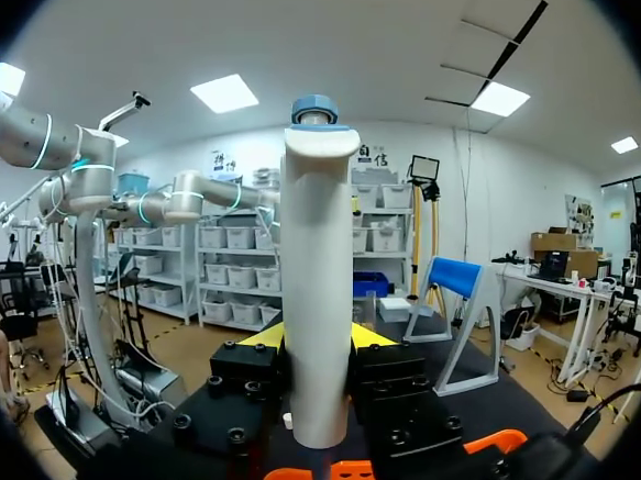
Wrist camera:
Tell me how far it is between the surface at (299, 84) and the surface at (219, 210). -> ~161.2 cm
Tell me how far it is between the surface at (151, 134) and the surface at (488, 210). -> ~499.3 cm
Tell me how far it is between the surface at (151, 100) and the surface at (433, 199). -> ~337.6 cm
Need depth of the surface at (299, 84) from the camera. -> ~198.7 cm
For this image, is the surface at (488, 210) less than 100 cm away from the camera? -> no
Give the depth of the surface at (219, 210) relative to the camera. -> ~238.6 cm
